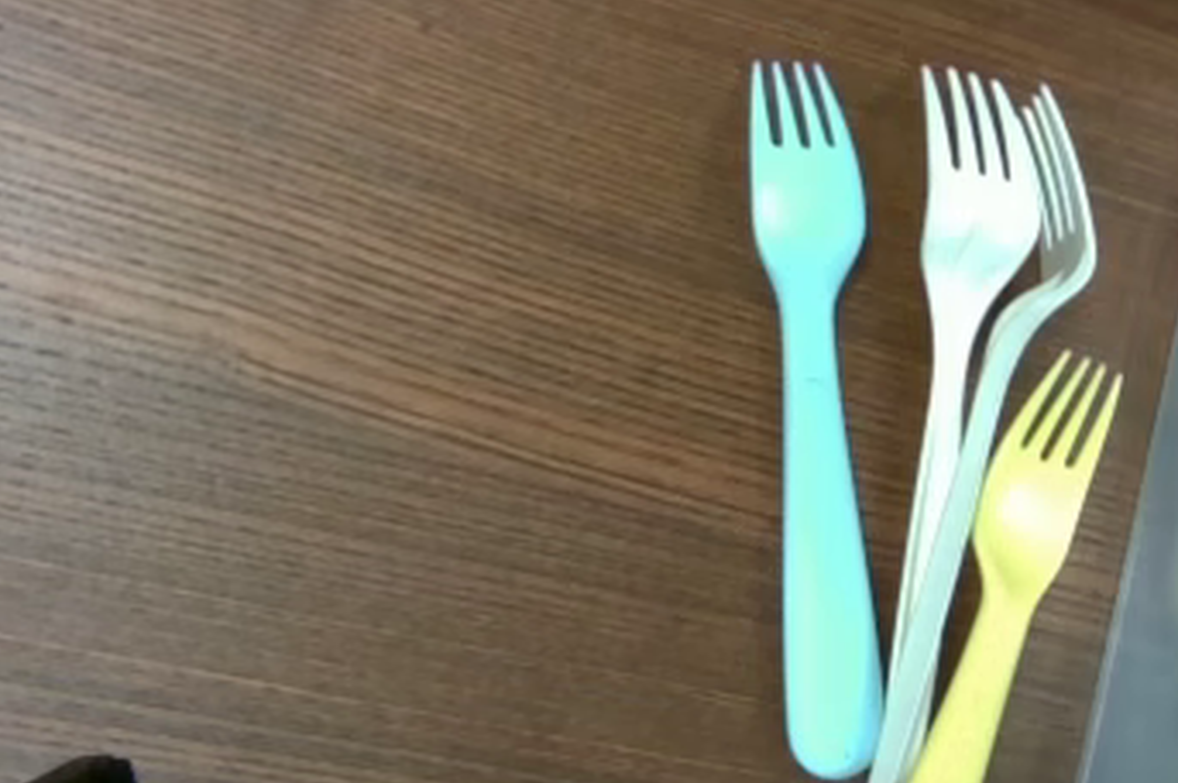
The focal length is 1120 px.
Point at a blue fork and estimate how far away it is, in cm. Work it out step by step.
Position in the image: (805, 176)
Edge pixels: (803, 65), (829, 779)
Size in pixels = √((829 − 803)² + (779 − 65)²) = 714 px
Real size ≈ 15.8 cm
Depth = focal length × real size / size in pixels = 1120 × 15.8 / 714 = 24.8 cm
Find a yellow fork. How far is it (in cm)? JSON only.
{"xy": [1049, 444], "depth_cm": 25.8}
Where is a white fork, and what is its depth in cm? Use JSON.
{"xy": [1066, 207], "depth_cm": 25.1}
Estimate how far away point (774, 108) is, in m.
0.249
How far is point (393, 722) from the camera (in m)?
0.225
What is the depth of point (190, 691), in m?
0.217
